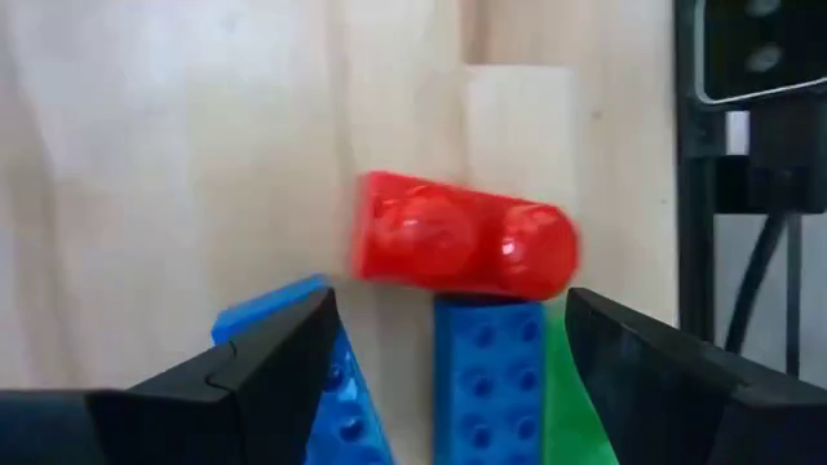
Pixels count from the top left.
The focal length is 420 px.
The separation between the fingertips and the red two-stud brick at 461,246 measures 0.7 in.
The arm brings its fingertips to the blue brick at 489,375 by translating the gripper 0.5 in right, 1.0 in down and 0.3 in forward.
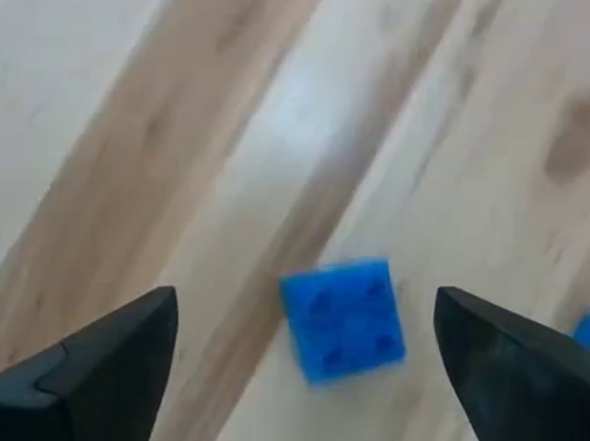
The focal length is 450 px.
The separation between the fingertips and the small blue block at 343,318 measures 1.1 in.
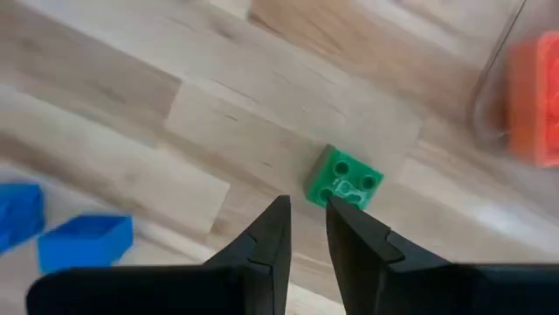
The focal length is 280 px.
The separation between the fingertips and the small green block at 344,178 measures 2.1 in.
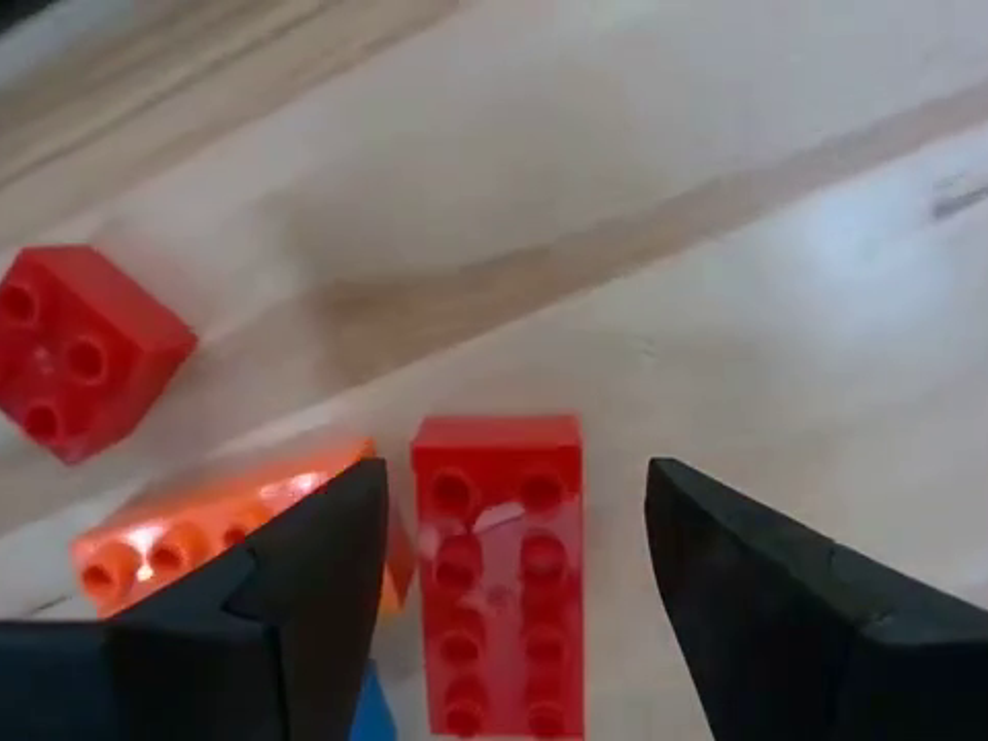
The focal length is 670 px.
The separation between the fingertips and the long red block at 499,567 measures 0.6 in.
